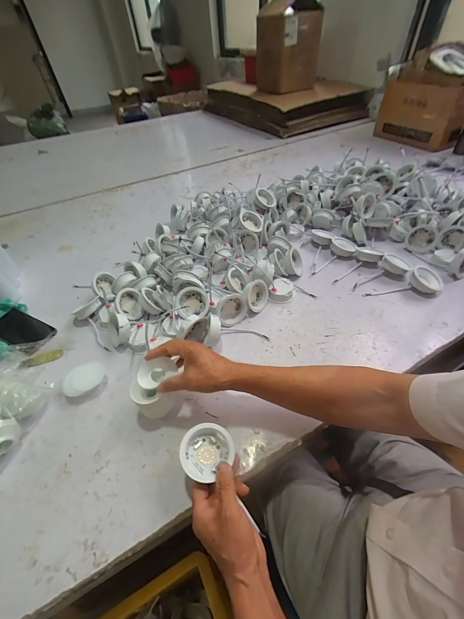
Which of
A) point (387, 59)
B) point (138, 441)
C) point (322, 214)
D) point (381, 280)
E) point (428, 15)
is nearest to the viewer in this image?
point (138, 441)

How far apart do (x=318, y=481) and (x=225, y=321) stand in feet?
1.134

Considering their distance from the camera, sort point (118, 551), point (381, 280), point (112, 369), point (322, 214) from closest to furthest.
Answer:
point (118, 551)
point (112, 369)
point (381, 280)
point (322, 214)

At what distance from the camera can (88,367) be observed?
484 mm

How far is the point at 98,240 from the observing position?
0.854m

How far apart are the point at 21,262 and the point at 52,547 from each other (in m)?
0.757

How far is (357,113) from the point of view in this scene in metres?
1.533

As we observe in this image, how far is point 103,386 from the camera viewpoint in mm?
489

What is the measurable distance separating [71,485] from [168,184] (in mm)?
1078

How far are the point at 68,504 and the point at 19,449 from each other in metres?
0.139

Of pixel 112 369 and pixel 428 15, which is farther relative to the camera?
pixel 428 15

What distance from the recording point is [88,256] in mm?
790

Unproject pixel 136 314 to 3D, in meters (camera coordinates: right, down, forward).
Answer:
(-0.220, 0.011, 0.599)

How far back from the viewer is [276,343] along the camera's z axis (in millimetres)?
527

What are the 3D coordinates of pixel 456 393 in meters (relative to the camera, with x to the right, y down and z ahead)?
(0.216, 0.081, 0.250)

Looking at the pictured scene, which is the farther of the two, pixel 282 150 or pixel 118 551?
pixel 282 150

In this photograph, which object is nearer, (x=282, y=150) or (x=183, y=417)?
(x=183, y=417)

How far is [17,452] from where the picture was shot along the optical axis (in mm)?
424

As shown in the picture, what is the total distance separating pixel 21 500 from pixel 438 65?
178.0 centimetres

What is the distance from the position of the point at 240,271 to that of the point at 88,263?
1.534ft

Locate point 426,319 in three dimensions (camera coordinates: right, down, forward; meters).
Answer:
(0.405, 0.021, 0.539)

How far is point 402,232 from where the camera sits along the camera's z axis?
71.1cm

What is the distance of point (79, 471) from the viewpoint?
396mm
